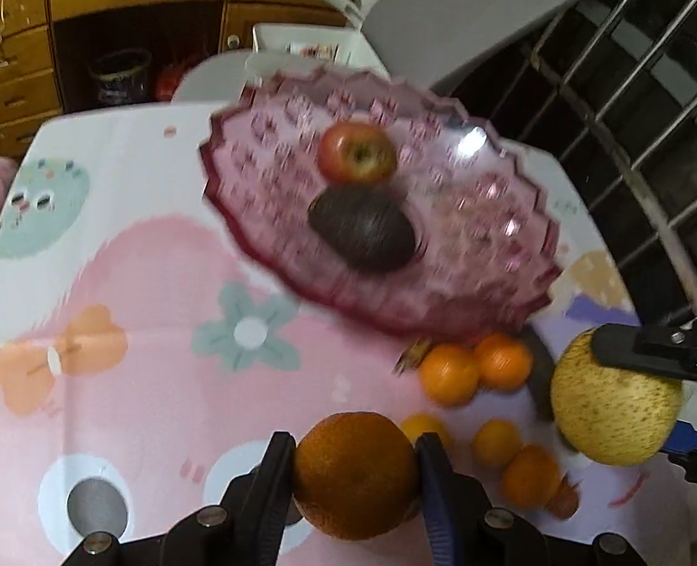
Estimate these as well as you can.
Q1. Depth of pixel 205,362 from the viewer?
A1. roughly 23 cm

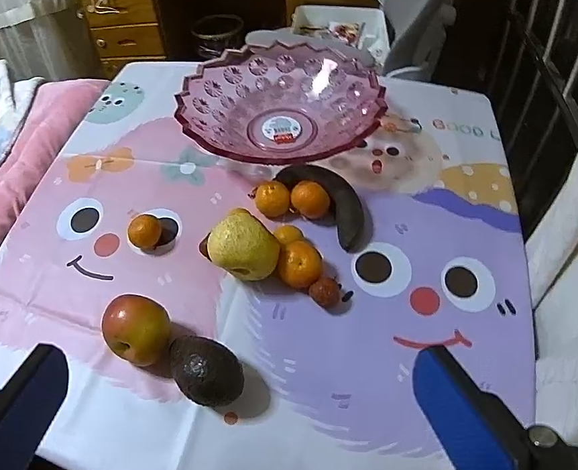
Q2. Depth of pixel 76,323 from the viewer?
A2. roughly 40 cm

